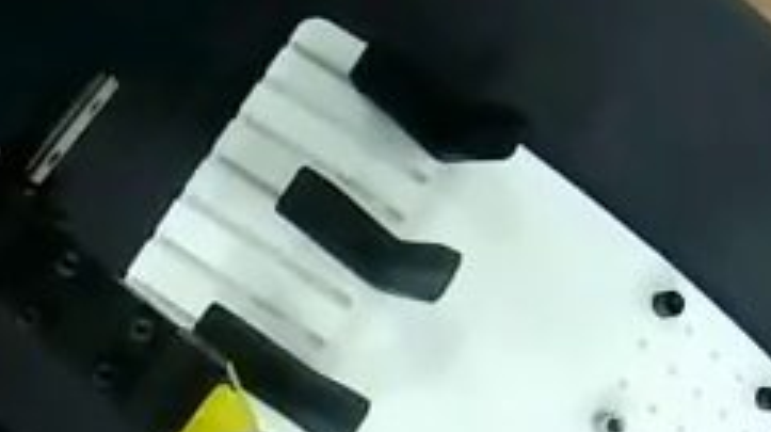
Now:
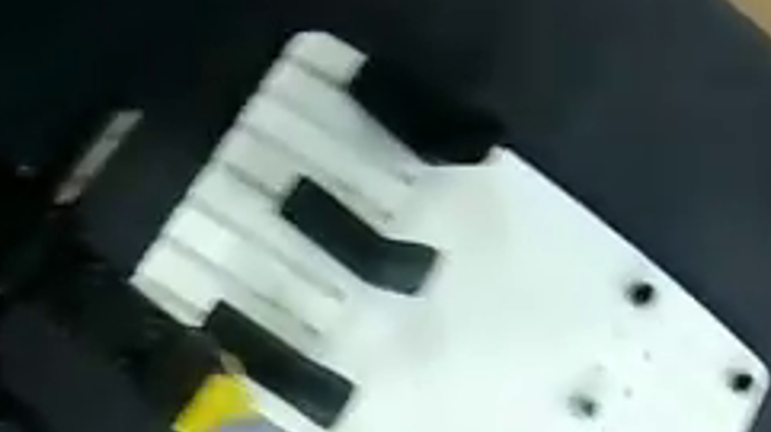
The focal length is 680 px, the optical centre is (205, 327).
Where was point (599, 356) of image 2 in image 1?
[623, 370]
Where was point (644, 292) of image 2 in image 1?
[670, 302]
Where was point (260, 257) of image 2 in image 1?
[260, 259]
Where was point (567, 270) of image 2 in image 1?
[589, 277]
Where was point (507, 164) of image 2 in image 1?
[523, 162]
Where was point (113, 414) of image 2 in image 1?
[95, 431]
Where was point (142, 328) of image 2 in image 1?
[127, 329]
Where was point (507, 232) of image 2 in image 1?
[524, 235]
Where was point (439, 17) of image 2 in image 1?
[451, 7]
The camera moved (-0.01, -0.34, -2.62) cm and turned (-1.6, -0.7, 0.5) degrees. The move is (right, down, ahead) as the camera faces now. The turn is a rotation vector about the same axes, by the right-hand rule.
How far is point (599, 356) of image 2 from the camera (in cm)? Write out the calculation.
In image 1: (623, 370)
Lens distortion: too large to triangulate
Estimated depth: about 26.9 cm
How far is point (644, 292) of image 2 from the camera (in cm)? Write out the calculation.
In image 1: (670, 302)
Lens distortion: too large to triangulate
Estimated depth: about 26.3 cm
